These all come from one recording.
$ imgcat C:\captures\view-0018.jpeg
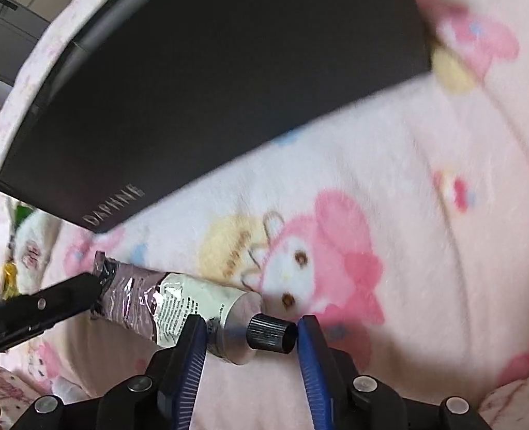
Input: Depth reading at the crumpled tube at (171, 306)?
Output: 13.8 centimetres
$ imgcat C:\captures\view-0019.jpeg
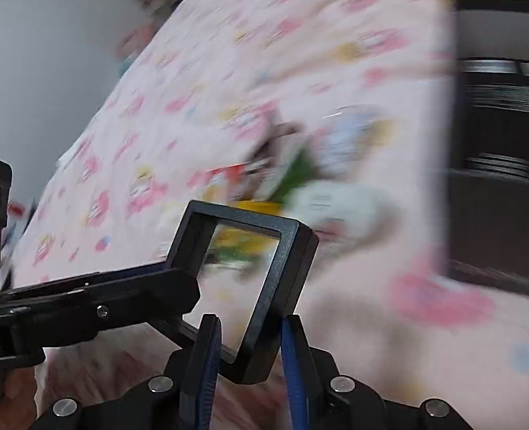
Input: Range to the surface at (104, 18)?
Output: 174.3 centimetres
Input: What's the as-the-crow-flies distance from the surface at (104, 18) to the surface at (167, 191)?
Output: 215.7 centimetres
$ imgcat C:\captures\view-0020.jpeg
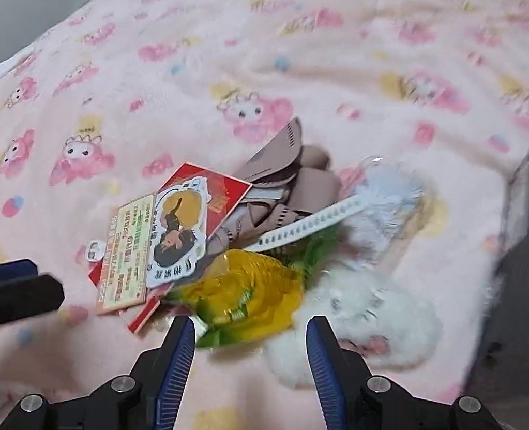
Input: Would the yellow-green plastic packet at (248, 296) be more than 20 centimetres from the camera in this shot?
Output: no
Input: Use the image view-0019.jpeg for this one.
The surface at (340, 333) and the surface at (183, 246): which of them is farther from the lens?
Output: the surface at (340, 333)
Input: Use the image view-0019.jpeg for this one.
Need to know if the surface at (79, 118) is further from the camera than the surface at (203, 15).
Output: yes
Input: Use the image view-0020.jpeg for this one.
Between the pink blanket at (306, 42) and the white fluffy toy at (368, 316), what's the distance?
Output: 32.7 centimetres
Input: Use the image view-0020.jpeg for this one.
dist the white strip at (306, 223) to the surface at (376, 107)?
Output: 17.8 centimetres
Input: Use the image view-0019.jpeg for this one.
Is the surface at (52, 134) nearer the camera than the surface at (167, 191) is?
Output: no
